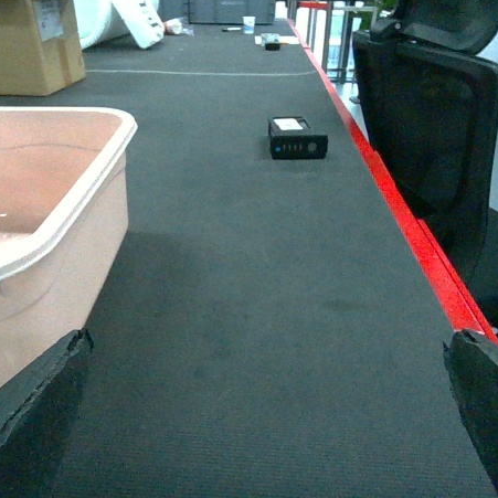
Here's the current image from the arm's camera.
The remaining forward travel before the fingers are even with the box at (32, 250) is 14.2 cm.
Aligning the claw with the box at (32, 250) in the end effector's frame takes 12.4 cm left and 6.2 cm down.
